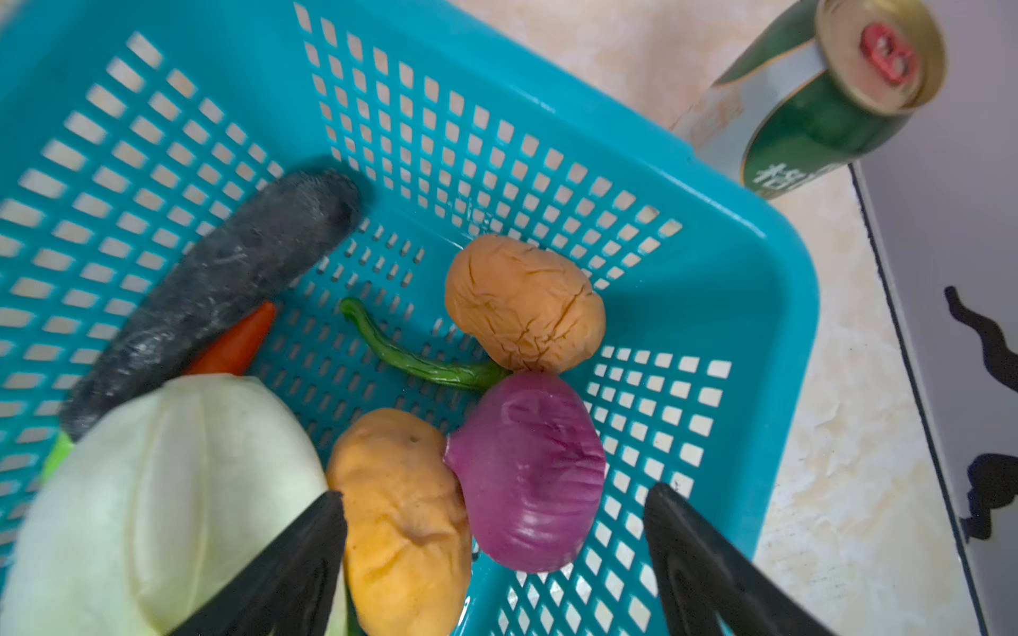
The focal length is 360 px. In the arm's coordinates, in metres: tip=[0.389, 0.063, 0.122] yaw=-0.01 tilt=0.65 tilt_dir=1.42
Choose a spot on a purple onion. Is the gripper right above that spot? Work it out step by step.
Purple onion: pixel (525, 456)
Where the gripper would land: (478, 463)
Gap right in the picture ≈ 0.017 m
Gap up in the picture ≈ 0.004 m
Picture right, in the arm's axes = (cos(yaw), sin(yaw)) = (cos(-0.01), sin(-0.01)) = (1.000, -0.010)
Picture up, in the arm's axes = (-sin(yaw), cos(yaw)) = (0.010, 1.000)
Move = gap right * picture right + gap up * picture up = 0.017 * (1.000, -0.010) + 0.004 * (0.010, 1.000) = (0.017, 0.004) m
New position = tip + move = (0.389, 0.063) + (0.017, 0.004) = (0.406, 0.067) m
Distance to move = sqrt(0.017^2 + 0.004^2) = 0.017 m
Lined up (within 0.02 m)? 0.017 < 0.02, so yes
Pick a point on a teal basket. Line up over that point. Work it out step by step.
Teal basket: pixel (164, 104)
Where the gripper would land: (478, 463)
Gap right in the picture ≈ -0.118 m
Gap up in the picture ≈ 0.126 m
Picture right, in the arm's axes = (cos(yaw), sin(yaw)) = (cos(-0.01), sin(-0.01)) = (1.000, -0.010)
Picture up, in the arm's axes = (-sin(yaw), cos(yaw)) = (0.010, 1.000)
Move = gap right * picture right + gap up * picture up = -0.118 * (1.000, -0.010) + 0.126 * (0.010, 1.000) = (-0.117, 0.127) m
New position = tip + move = (0.389, 0.063) + (-0.117, 0.127) = (0.272, 0.190) m
Distance to move = sqrt((-0.117)^2 + 0.127^2) = 0.173 m
Already lined up (within 0.02 m)? 0.173 >= 0.02, so no
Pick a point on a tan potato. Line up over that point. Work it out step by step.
Tan potato: pixel (521, 299)
Where the gripper would land: (478, 463)
Gap right in the picture ≈ 0.020 m
Gap up in the picture ≈ 0.062 m
Picture right, in the arm's axes = (cos(yaw), sin(yaw)) = (cos(-0.01), sin(-0.01)) = (1.000, -0.010)
Picture up, in the arm's axes = (-sin(yaw), cos(yaw)) = (0.010, 1.000)
Move = gap right * picture right + gap up * picture up = 0.020 * (1.000, -0.010) + 0.062 * (0.010, 1.000) = (0.021, 0.062) m
New position = tip + move = (0.389, 0.063) + (0.021, 0.062) = (0.410, 0.125) m
Distance to move = sqrt(0.021^2 + 0.062^2) = 0.065 m
Already lined up (within 0.02 m)? 0.065 >= 0.02, so no
